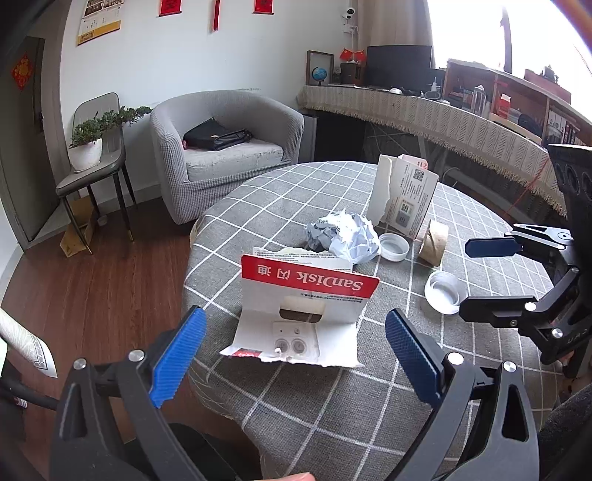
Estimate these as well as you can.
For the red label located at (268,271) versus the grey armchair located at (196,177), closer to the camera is the red label.
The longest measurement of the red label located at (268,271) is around 7.4 centimetres.
